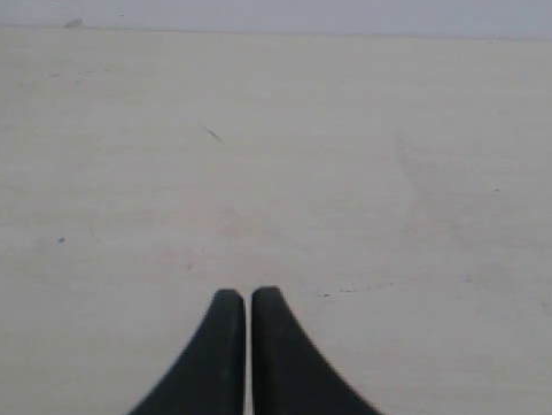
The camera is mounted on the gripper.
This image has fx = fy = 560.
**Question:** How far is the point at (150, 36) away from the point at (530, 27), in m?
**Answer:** 0.429 m

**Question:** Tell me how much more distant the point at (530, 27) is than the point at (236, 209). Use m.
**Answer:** 0.233 m

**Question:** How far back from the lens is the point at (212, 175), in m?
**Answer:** 0.440 m

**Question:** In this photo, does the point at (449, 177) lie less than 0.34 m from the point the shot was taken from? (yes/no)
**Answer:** no

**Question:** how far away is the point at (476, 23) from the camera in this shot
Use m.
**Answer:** 0.640 m

